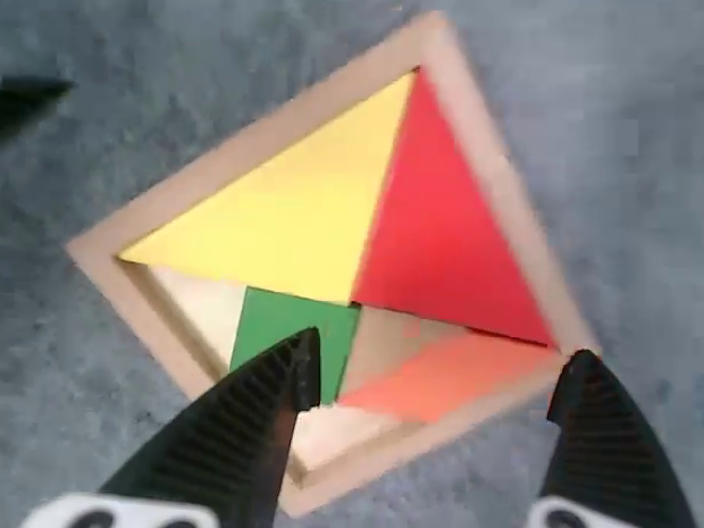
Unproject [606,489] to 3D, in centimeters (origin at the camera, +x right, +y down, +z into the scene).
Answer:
(3.9, 3.5, 7.9)

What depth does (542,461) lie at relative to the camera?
0.611 feet

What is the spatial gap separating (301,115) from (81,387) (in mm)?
118

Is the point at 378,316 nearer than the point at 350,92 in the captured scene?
No

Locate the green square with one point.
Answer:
(296, 321)

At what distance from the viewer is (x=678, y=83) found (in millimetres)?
139

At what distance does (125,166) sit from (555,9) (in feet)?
0.407

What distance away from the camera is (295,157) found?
14.2cm

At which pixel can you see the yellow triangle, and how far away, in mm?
(292, 214), 147 mm

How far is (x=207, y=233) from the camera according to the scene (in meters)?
0.149

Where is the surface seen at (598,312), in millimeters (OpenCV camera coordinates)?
(81, 16, 167)

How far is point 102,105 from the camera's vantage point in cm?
14.1

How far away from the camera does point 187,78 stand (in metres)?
0.138

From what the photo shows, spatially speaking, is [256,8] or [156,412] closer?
[256,8]

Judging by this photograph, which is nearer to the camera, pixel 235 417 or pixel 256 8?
pixel 235 417

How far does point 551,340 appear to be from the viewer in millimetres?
161

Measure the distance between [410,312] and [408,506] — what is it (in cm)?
8.3

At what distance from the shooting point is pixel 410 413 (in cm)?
17.0
